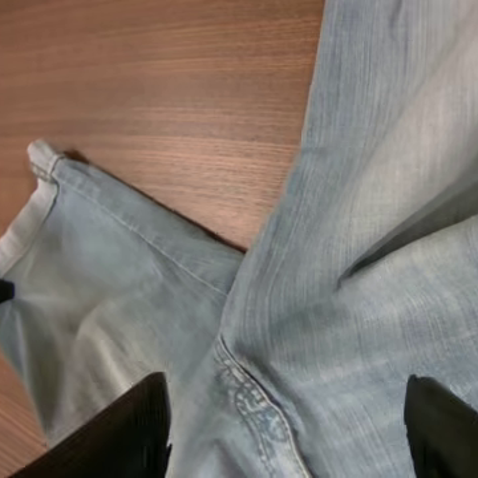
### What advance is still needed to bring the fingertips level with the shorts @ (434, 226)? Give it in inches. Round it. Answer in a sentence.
Only counting the approach direction, the shorts @ (434, 226) is forward of the fingertip plane by 7 inches.

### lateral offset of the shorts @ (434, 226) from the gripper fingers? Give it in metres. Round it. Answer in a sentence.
To line the gripper up with the shorts @ (434, 226), it needs to move 0.08 metres to the right.

